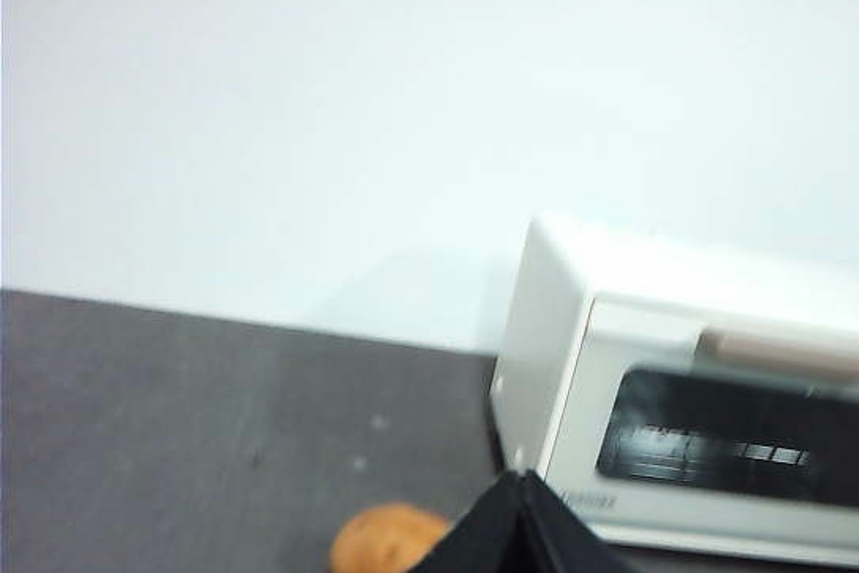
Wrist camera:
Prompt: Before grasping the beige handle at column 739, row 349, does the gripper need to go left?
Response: Nope

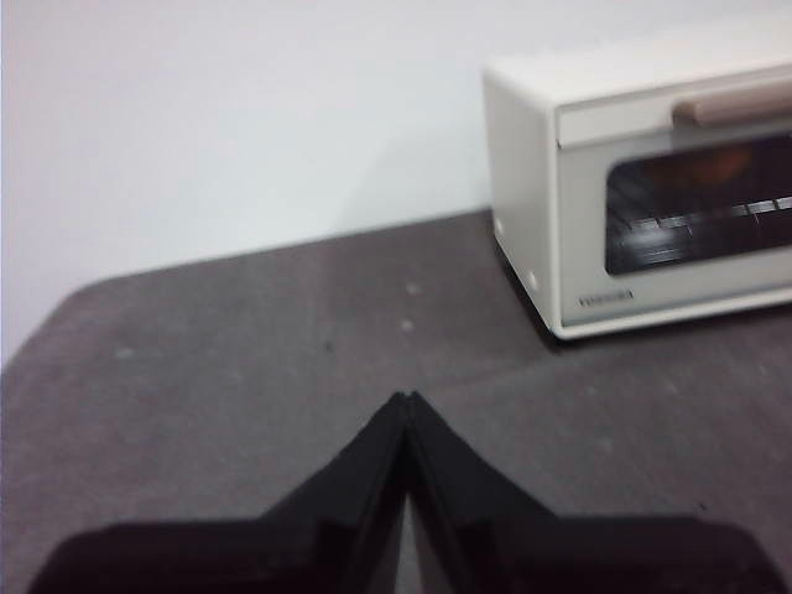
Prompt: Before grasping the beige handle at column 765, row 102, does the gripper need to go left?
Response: Nope

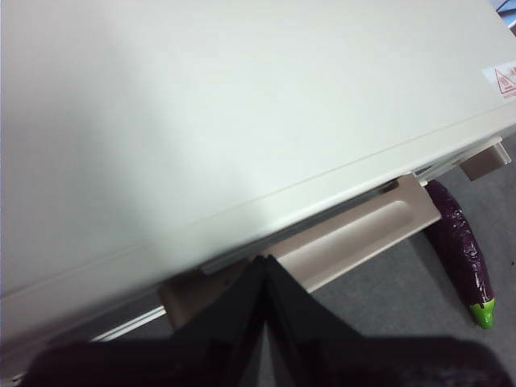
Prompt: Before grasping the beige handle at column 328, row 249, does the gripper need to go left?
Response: Nope

